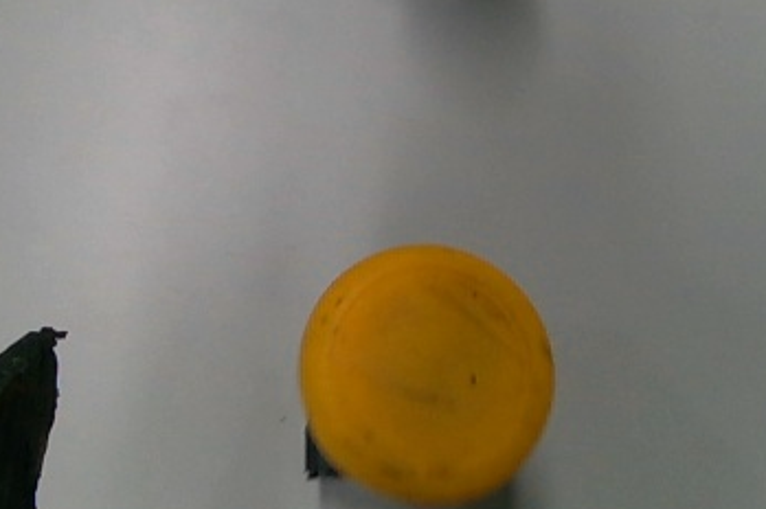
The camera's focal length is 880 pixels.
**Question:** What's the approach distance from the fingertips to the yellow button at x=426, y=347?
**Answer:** About 0.020 m along the axis.

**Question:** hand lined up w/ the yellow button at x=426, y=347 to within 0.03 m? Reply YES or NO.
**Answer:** YES.

